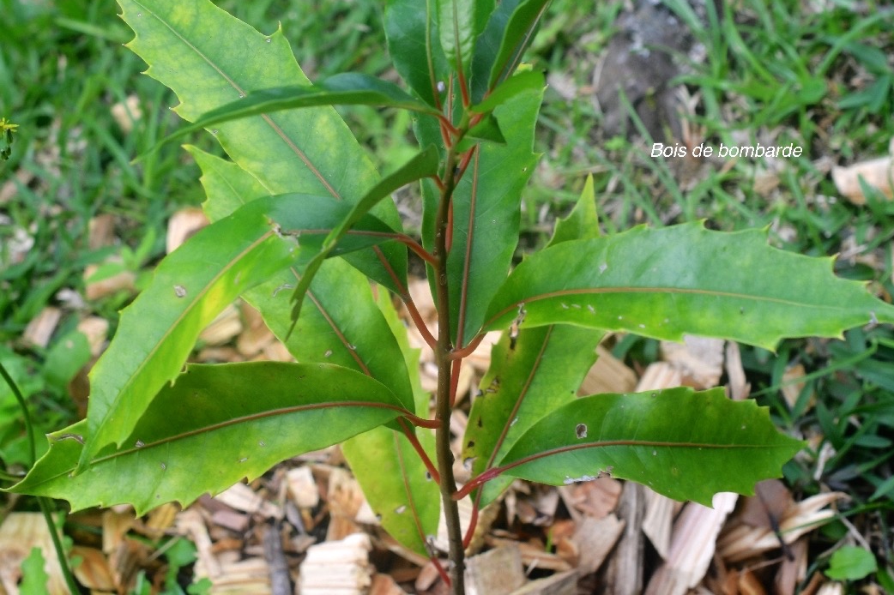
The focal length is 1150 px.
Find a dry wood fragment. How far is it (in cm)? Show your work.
Location: (788, 528)
Edge pixels: (719, 553), (846, 495)
Apparent span = √((846 - 719)² + (553 - 495)²) = 140 px
Physical span ≈ 5.7 cm
Distance = focal length × physical span / apparent span = 1150 × 5.7 / 140 = 46.8 cm
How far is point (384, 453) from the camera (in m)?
0.428
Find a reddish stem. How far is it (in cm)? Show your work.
Location: (419, 450)
Edge pixels: (400, 419), (438, 484)
Apparent span = √((438 - 400)² + (484 - 419)²) = 75 px
Physical span ≈ 2.5 cm
Distance = focal length × physical span / apparent span = 1150 × 2.5 / 75 = 38.3 cm
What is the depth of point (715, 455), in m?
0.369
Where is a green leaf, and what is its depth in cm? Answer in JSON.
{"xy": [689, 287], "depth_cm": 33.2}
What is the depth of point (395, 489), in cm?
42.7
